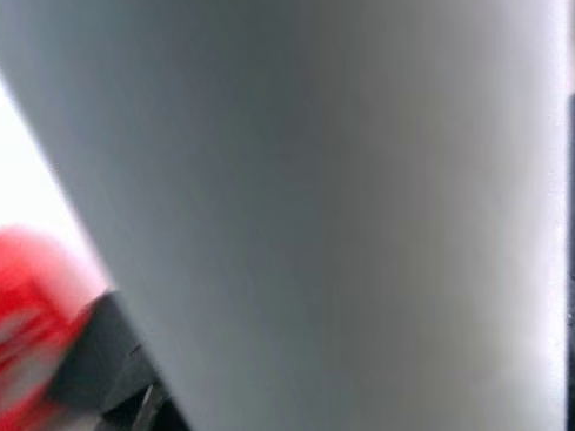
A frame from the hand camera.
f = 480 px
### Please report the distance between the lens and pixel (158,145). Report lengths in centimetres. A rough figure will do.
4 cm.

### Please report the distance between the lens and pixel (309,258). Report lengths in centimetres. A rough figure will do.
4 cm.

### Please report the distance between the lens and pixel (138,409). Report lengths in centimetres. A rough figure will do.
7 cm.

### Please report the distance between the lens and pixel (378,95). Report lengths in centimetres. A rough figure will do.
4 cm.

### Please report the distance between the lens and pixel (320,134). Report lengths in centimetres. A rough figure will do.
4 cm.

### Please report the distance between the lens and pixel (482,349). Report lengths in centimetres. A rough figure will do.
5 cm.

